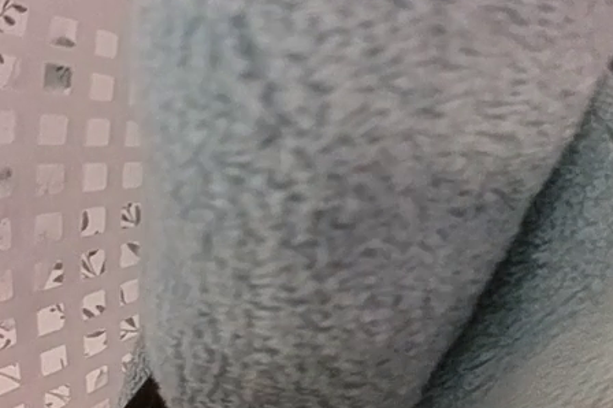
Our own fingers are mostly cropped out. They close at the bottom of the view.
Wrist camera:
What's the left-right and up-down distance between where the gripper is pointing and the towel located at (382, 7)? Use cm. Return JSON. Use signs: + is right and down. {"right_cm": 1, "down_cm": -8}
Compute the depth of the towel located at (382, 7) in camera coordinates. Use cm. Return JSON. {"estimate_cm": 5}
